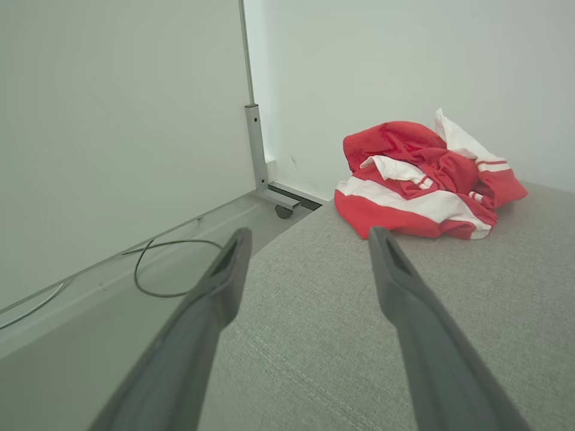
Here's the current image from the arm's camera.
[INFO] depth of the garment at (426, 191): 34.7 centimeters
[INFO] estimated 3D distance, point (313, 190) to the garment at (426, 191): 68.6 centimeters
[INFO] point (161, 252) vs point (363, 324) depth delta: 70.5 centimeters
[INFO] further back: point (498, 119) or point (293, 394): Point (498, 119)
